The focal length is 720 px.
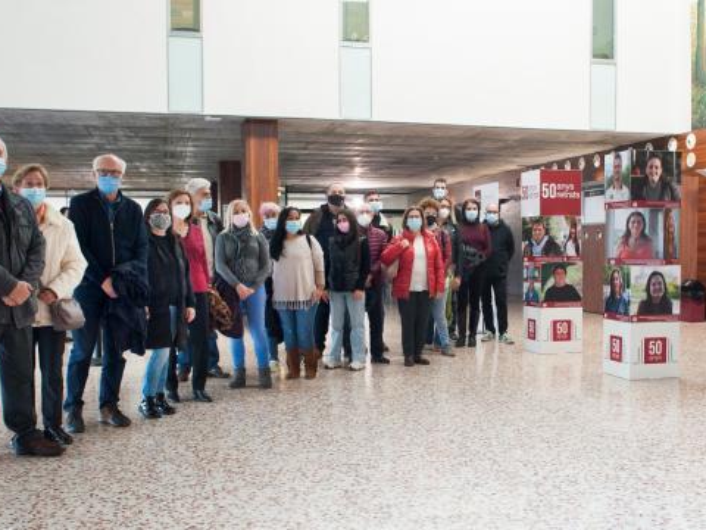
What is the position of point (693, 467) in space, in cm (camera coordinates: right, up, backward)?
(181, -107, -374)

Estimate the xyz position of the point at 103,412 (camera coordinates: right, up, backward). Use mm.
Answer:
(-1639, -973, -4798)

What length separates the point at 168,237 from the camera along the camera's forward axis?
4.96 m

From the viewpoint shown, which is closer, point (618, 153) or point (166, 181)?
point (618, 153)

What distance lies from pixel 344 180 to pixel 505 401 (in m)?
16.8

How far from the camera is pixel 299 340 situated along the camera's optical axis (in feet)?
20.5

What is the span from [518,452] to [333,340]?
2.99m

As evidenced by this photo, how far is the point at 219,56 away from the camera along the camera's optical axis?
9.68 metres

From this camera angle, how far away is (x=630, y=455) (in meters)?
3.95

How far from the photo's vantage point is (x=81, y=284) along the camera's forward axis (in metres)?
4.59

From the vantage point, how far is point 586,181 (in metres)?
13.6

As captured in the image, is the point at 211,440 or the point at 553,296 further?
the point at 553,296

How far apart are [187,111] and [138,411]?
5.53 m

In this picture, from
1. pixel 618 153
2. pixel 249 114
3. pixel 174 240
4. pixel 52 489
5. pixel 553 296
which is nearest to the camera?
pixel 52 489

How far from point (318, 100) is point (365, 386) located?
523cm

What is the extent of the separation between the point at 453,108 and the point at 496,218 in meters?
2.54

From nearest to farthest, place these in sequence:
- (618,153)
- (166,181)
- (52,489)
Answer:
1. (52,489)
2. (618,153)
3. (166,181)

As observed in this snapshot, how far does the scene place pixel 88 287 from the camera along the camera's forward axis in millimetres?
4560

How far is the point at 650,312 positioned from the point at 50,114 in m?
7.95

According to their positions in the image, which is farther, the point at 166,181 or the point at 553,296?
the point at 166,181

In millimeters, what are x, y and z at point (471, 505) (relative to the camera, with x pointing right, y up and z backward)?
(533, -1081, -3210)

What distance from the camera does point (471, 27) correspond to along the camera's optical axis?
10.4 metres

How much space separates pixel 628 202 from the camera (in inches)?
249
